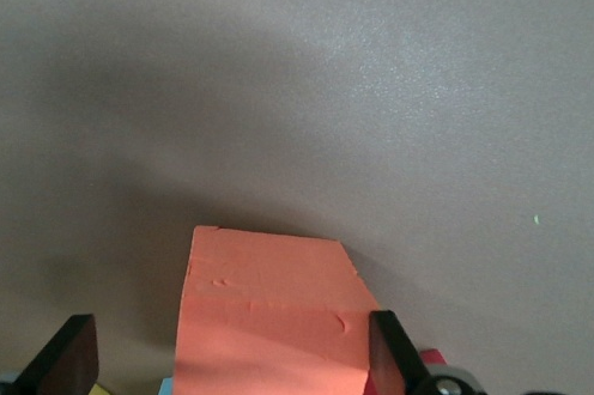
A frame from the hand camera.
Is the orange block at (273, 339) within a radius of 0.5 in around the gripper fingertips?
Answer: Nope
